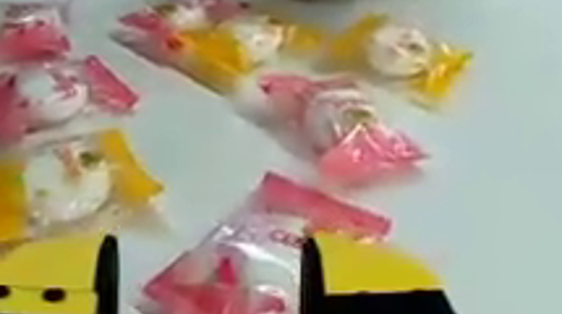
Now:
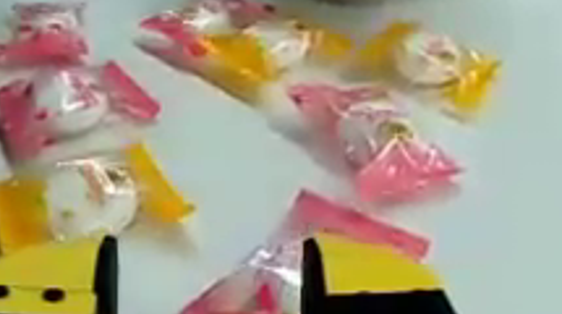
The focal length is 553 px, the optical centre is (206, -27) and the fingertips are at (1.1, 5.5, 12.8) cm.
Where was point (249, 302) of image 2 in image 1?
[211, 275]
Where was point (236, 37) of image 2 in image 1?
[212, 31]
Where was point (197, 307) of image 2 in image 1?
[162, 280]
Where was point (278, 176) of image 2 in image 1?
[245, 160]
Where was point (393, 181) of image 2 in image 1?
[357, 165]
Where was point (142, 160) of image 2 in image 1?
[116, 145]
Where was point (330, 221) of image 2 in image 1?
[295, 203]
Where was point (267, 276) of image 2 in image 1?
[229, 250]
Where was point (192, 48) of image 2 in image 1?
[169, 42]
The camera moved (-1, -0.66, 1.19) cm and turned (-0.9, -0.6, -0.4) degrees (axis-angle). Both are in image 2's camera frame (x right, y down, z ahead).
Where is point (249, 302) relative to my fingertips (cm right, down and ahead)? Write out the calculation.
Same point in image 1: (211, 275)
Lens distortion: too large to triangulate
Depth ~ 14.1 cm
Right of the camera ~ 1.3 cm
Down from the camera ~ 9.6 cm
From the fingertips = (right, down, depth) - fingertips = (1.3, 9.6, 14.1) - (1.1, 5.5, 12.8) = (0.2, 4.1, 1.3) cm
Is that point where the fingertips would close? no
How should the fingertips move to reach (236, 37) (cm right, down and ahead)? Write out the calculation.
Same point in image 1: (212, 31)
Lens distortion: small
Without the rotation = (212, 31) rotated by (0.9, 0.6, 0.4) degrees = (217, 22)
Parallax in x = 217 - 236 = -19 px
Pixels from centre = 217 - 206 = 11 px
Depth = (focal length * move right - pixels from centre * move ahead) / parallax = (553 * (-1) - 11 * 1.19) / (-19) = (-553 - 13.09) / (-19) = -566.09 / (-19) = 29.8 cm
Right of the camera = (x - centre x) * depth / focal length = (236 - 206) * 29.8 / 553 = 1.6 cm
Down from the camera = (y - centre y) * depth / focal length = (37 - (-27)) * 29.8 / 553 = 3.4 cm
From the fingertips = (right, down, depth) - fingertips = (1.6, 3.4, 29.8) - (1.1, 5.5, 12.8) = (0.5, -2.1, 17.0) cm
Is that point where the fingertips would close? no
